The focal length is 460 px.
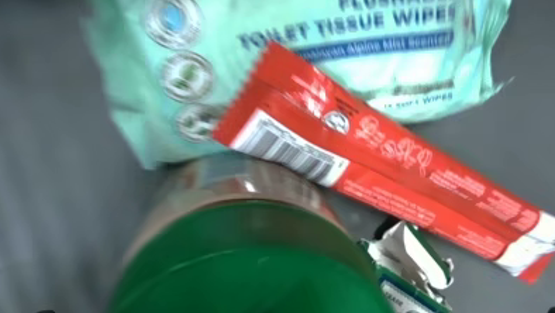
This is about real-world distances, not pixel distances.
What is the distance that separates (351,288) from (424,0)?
0.266ft

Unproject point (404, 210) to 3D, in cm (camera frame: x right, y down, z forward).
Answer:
(4.3, 1.8, 15.1)

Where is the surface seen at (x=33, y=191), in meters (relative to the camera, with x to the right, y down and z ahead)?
(-0.083, 0.012, 0.161)

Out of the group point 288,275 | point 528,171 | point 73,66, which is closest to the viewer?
point 288,275

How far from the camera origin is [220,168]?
0.427 ft

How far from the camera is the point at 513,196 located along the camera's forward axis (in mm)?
163

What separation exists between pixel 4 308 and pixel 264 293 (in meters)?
0.134

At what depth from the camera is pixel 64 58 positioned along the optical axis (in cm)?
15.1

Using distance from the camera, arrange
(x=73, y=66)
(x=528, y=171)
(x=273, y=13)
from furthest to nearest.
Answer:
1. (x=528, y=171)
2. (x=73, y=66)
3. (x=273, y=13)

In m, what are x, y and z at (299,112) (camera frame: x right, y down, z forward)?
(0.006, -0.012, 0.126)

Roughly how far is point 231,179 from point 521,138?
11.9 cm

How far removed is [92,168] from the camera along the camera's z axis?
161 mm

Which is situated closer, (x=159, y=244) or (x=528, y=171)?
(x=159, y=244)

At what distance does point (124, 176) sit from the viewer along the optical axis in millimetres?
163

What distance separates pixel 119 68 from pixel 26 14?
0.044 meters

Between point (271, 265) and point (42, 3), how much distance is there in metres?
0.117

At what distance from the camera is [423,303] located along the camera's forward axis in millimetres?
156

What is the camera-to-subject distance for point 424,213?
15.3cm

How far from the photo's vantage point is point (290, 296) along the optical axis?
8.4 cm

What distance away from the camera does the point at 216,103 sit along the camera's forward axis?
13.0cm

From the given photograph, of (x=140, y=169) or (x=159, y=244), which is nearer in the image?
(x=159, y=244)

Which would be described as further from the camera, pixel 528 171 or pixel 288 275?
pixel 528 171

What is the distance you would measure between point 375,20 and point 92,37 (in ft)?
0.250
